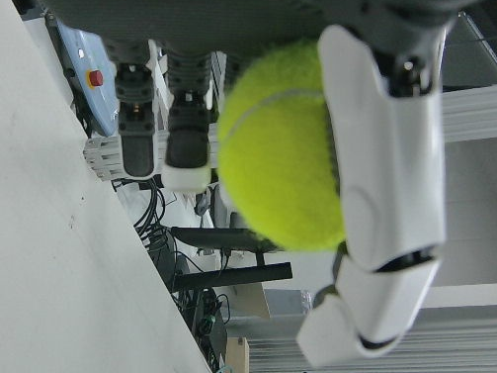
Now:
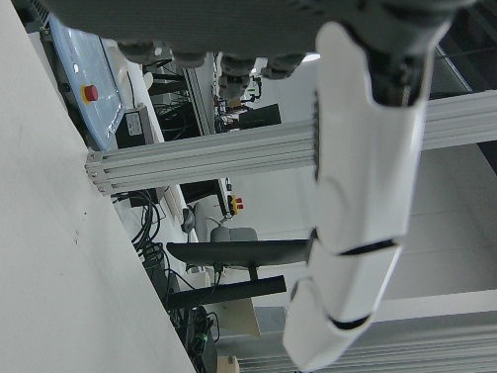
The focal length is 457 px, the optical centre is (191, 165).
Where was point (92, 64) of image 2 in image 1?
[98, 50]
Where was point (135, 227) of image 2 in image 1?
[143, 209]
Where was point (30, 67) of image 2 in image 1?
[25, 55]
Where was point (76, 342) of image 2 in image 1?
[69, 323]
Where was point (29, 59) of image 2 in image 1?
[24, 47]
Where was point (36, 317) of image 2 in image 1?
[26, 298]
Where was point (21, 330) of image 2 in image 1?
[9, 311]
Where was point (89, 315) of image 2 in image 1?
[84, 297]
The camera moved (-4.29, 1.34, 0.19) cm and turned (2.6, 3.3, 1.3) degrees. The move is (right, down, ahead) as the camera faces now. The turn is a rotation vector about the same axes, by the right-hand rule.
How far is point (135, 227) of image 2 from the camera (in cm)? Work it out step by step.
In image 1: (143, 209)
Lens distortion: small
Corrected for the turn = (143, 209) rotated by (-2.6, -3.3, -1.3) degrees = (117, 232)
Parallax in x = 117 - 135 = -18 px
Pixels from centre = 117 - 191 = -74 px
Depth = (focal length × move right - pixels from centre × move ahead) / parallax = (457 × (-4.29) - (-74) × 0.19) / (-18) = (-1960.53 - (-14.06)) / (-18) = -1946.47 / (-18) = 108.1 cm
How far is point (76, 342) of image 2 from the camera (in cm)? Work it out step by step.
In image 1: (69, 323)
Lens distortion: small
Corrected for the turn = (69, 323) rotated by (-2.6, -3.3, -1.3) degrees = (42, 353)
Parallax in x = 42 - 76 = -34 px
Pixels from centre = 42 - 191 = -149 px
Depth = (focal length × move right - pixels from centre × move ahead) / parallax = (457 × (-4.29) - (-149) × 0.19) / (-34) = (-1960.53 - (-28.31)) / (-34) = -1932.22 / (-34) = 56.8 cm
